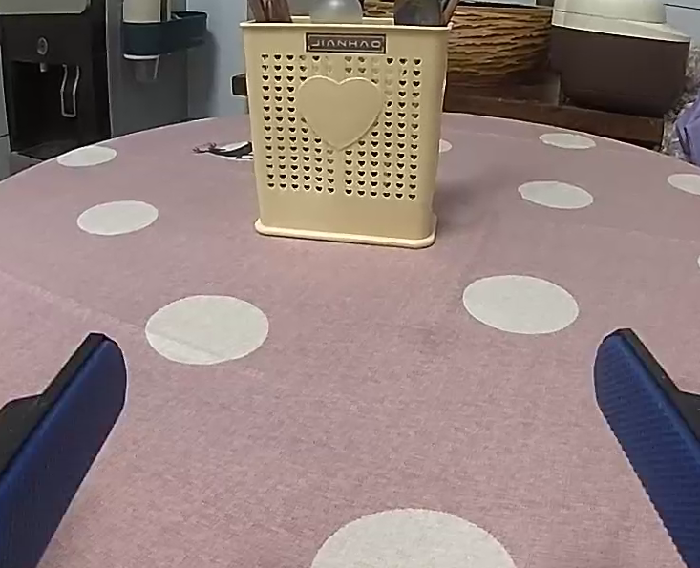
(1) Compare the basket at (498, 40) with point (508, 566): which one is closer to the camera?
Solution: Point (508, 566) is in front.
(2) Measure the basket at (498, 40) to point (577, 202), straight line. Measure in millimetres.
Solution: About 540 millimetres.
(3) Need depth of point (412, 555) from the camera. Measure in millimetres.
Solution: Its depth is about 196 millimetres.
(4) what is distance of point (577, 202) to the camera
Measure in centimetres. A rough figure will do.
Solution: 50 centimetres, roughly.
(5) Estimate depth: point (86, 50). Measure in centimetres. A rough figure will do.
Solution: Roughly 93 centimetres.
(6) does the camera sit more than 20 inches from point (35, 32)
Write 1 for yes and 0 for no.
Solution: 1
